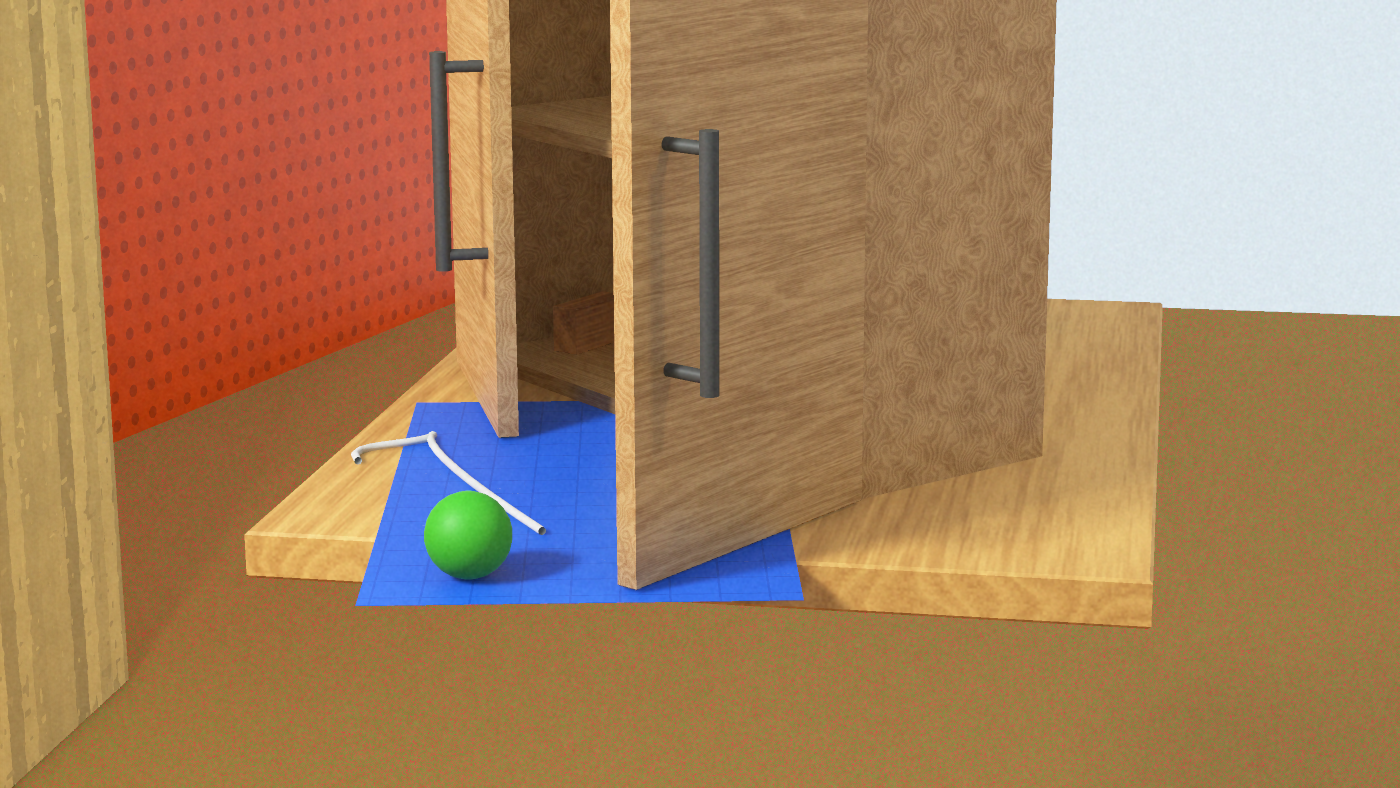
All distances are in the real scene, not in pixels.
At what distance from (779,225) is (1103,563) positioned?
0.892 ft

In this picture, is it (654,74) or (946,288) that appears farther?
(946,288)

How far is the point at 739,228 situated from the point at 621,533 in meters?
0.186

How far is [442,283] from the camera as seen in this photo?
6.152 meters

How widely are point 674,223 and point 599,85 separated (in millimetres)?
567

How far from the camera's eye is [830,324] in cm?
154.7

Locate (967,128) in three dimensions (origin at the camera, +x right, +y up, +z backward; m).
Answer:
(0.167, 0.166, -1.604)

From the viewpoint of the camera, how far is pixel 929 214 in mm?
1599

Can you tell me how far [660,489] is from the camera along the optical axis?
1.444m

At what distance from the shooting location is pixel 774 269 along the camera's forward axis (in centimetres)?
149.4

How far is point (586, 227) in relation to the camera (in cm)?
198.1

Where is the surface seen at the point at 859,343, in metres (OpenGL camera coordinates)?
(0.098, 0.031, -1.574)

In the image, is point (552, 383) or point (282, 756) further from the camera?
point (282, 756)

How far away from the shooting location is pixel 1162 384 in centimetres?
544.1

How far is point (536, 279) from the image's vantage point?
1963 mm

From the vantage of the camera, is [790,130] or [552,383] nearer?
[790,130]

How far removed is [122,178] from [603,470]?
349.7 cm

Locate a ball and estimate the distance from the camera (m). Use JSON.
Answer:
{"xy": [468, 535], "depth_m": 1.440}
